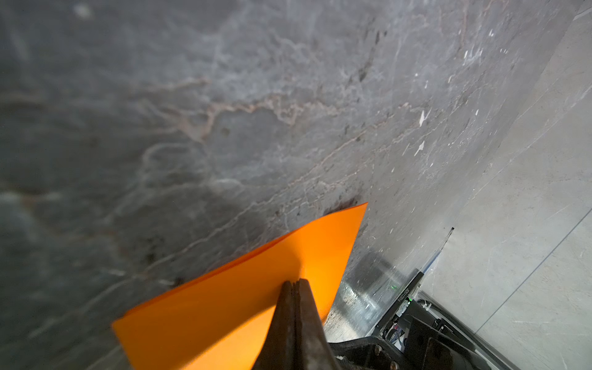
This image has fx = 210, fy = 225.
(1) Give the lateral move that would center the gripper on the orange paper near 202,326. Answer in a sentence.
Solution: Centering the tool tip on the orange paper near 202,326 calls for a sideways translation of 3.0 cm left.
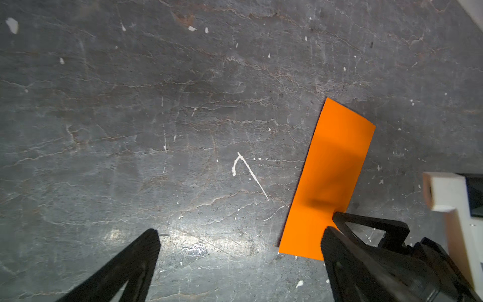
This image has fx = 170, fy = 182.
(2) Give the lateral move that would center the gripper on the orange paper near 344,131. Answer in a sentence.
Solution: Centering the tool tip on the orange paper near 344,131 calls for a sideways translation of 15.2 cm right.
